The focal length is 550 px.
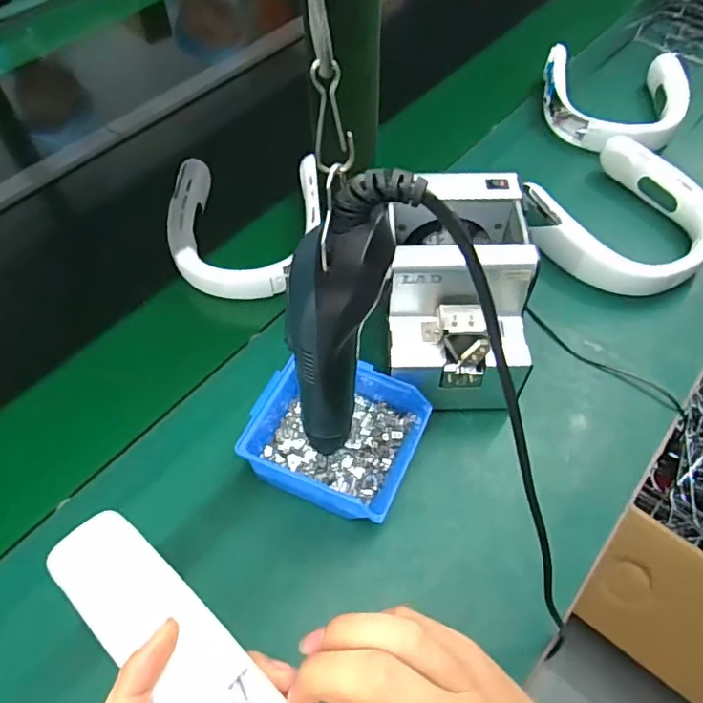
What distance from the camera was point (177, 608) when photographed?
0.855 ft

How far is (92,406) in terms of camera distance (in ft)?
1.835

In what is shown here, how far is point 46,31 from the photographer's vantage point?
1146 millimetres

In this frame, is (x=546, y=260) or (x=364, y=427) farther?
(x=546, y=260)

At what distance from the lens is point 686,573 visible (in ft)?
3.210

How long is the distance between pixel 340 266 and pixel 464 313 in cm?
28.4

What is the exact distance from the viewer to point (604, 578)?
106.9 cm

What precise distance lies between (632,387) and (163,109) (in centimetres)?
78.7

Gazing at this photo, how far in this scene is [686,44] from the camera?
93.9cm

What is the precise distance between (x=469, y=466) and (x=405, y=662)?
293 mm

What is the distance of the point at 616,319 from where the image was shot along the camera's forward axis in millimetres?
622

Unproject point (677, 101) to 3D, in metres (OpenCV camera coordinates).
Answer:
(0.466, -0.356, 0.791)

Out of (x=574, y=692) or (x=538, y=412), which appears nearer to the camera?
(x=538, y=412)

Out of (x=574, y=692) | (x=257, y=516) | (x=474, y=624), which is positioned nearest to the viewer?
(x=474, y=624)

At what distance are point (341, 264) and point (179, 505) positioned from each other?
36.4 cm

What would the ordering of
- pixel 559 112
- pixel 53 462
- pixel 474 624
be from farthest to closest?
pixel 559 112
pixel 53 462
pixel 474 624

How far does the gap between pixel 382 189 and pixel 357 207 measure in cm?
1.5

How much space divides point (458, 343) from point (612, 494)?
0.638ft

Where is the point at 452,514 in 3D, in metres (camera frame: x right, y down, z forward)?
(0.089, 0.144, 0.484)

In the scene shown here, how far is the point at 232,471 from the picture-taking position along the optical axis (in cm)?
51.7

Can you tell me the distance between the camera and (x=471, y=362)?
0.486 m

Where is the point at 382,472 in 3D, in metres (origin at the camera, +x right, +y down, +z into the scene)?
(0.028, 0.107, 0.485)
